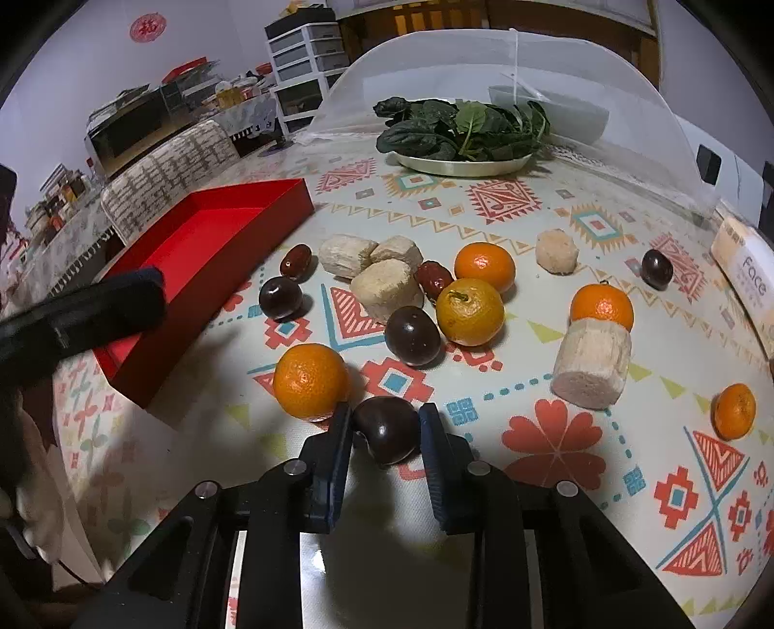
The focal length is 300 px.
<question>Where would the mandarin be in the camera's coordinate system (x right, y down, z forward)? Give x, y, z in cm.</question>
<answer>(-2.9, 2.0, 11.9)</answer>
